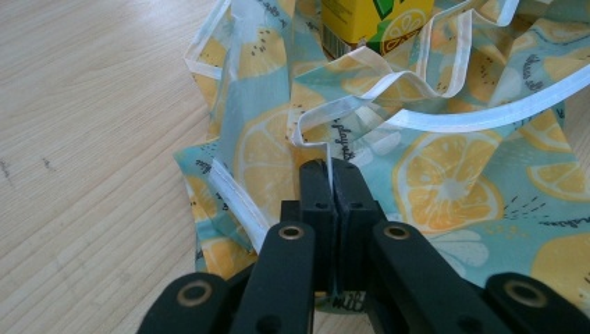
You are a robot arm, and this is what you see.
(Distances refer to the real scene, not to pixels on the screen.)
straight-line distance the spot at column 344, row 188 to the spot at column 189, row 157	4 inches
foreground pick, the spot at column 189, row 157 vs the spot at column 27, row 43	the spot at column 189, row 157
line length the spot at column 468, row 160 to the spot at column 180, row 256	6 inches
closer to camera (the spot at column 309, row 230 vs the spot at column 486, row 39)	the spot at column 309, row 230
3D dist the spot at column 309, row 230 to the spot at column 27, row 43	13 inches
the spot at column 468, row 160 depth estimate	5 inches
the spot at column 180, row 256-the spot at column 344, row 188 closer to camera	the spot at column 344, row 188
